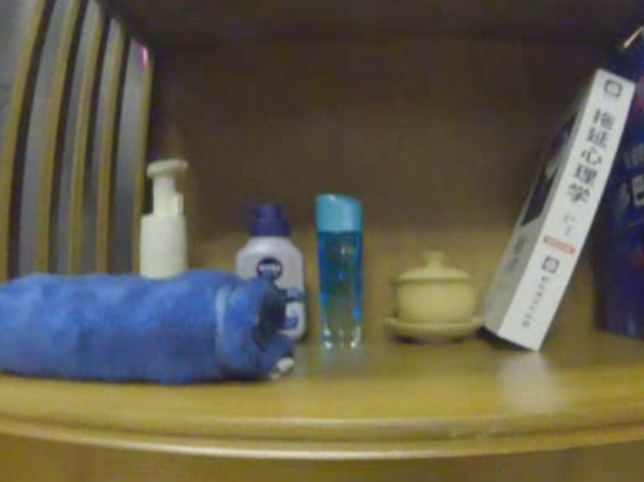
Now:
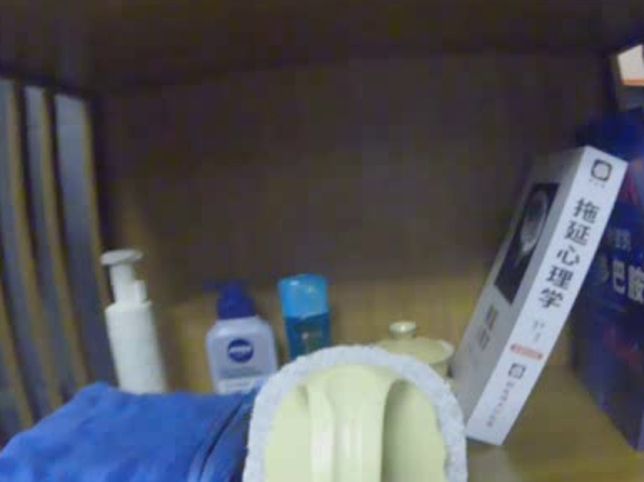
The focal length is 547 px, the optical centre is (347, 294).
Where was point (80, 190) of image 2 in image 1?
[135, 124]
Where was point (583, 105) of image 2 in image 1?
hidden
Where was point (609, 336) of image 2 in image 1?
[634, 253]
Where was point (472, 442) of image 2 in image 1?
[509, 341]
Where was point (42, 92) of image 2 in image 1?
[122, 28]
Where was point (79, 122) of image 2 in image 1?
[144, 68]
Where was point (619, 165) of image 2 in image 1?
[628, 85]
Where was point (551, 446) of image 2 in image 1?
[589, 351]
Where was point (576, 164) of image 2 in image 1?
[590, 87]
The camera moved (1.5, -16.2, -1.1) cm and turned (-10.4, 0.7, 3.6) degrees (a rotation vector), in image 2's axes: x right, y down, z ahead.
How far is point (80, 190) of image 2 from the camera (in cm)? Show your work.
In image 1: (135, 124)
Lens distortion: too large to triangulate
Depth: about 48.6 cm
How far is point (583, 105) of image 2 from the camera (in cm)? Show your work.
In image 1: hidden, so can't triangulate
Depth: about 49.8 cm
